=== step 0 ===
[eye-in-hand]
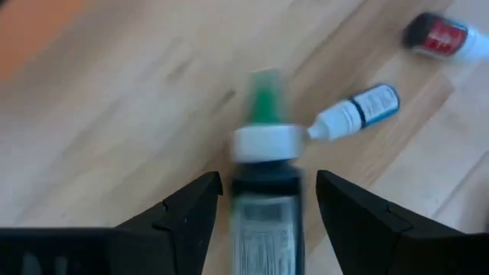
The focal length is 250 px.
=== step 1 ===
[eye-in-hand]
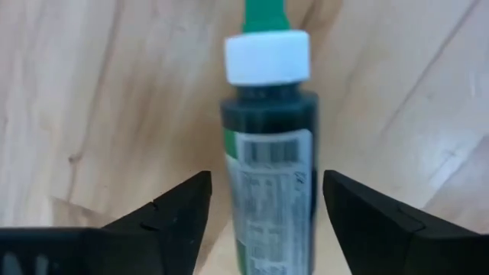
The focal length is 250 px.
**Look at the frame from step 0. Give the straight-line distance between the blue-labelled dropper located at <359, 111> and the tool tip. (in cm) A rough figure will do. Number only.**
6

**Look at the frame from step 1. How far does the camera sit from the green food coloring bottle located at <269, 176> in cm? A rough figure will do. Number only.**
8

